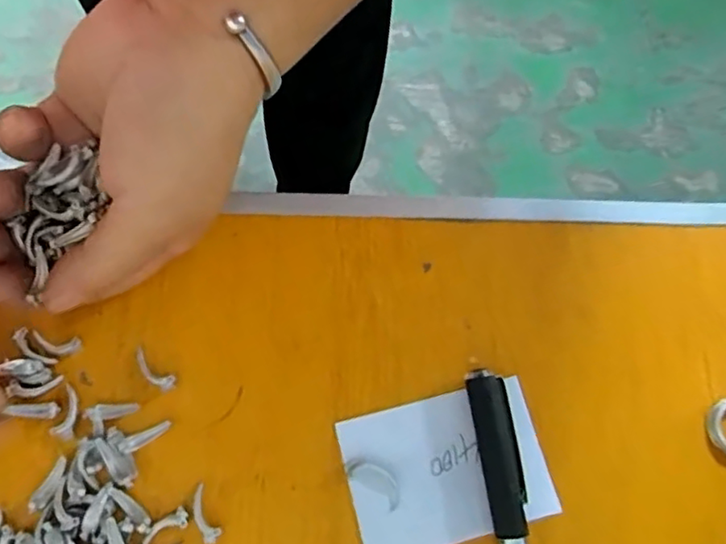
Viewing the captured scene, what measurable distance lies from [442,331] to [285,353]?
63 mm

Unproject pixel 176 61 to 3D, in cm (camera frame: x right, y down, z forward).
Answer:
(-5.7, -6.4, 18.4)

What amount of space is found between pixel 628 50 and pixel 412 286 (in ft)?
3.562

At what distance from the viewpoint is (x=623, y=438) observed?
238 mm

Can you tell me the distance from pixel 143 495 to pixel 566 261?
0.188 meters

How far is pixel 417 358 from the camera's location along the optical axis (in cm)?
24.1

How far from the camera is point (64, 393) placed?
0.744 ft

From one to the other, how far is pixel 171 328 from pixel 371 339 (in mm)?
80

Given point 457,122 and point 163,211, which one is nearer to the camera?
point 163,211

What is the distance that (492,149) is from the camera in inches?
41.72

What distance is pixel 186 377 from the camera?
0.234 meters

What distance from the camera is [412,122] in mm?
1059

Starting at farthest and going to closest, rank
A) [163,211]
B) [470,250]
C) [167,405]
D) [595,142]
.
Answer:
[595,142], [470,250], [167,405], [163,211]

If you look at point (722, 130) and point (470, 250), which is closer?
point (470, 250)

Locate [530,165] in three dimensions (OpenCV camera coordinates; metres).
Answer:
(0.279, -0.179, 1.047)

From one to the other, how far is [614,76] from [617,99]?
0.047m

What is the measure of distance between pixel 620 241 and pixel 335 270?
11.7cm

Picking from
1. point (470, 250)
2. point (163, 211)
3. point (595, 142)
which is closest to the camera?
point (163, 211)

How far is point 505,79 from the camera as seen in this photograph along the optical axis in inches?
43.25

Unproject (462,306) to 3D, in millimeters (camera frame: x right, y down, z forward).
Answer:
(39, 14, 247)

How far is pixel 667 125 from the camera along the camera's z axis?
1.086 metres

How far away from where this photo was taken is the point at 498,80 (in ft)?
3.613

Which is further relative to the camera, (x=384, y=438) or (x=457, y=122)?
(x=457, y=122)
